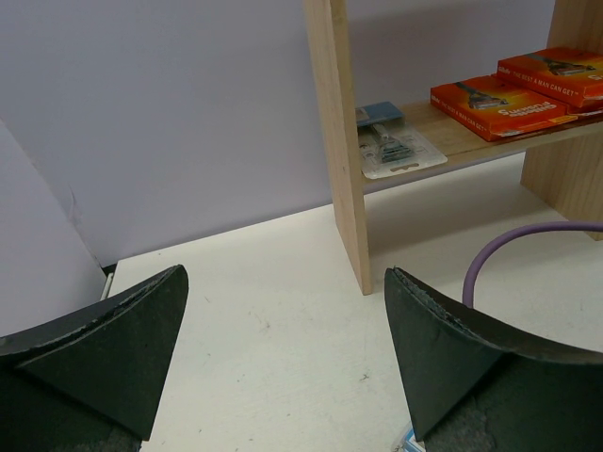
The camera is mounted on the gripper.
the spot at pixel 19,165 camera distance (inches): 24.0
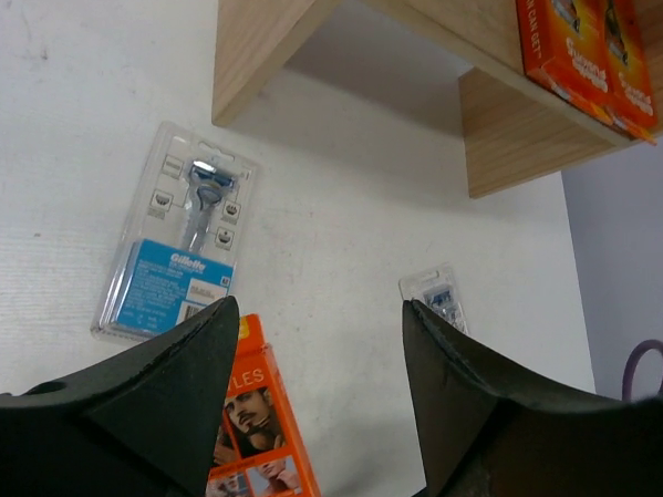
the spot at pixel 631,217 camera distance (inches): 29.7
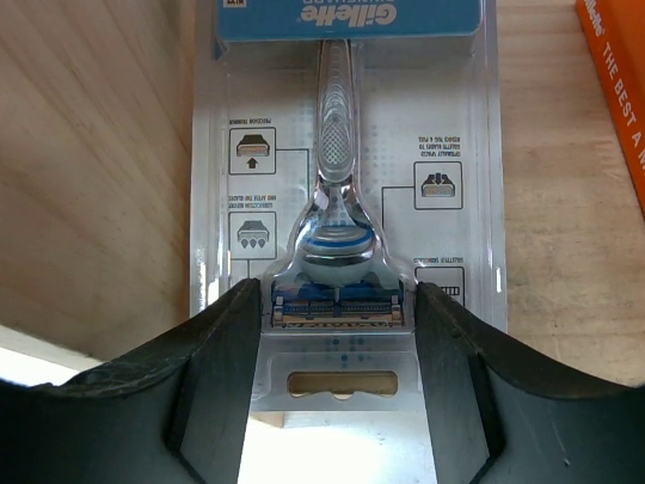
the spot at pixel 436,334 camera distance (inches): 4.5
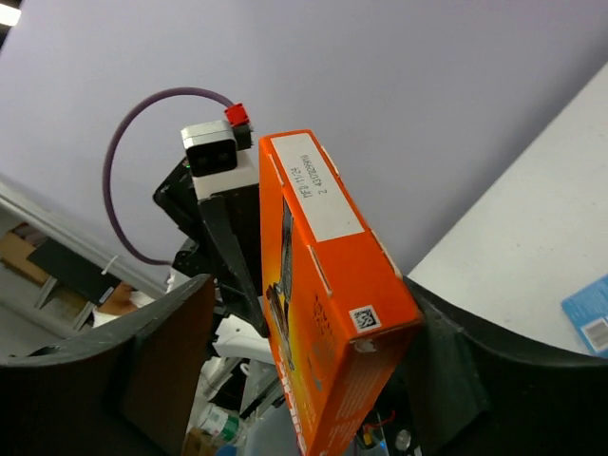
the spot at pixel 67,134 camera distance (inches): 29.7
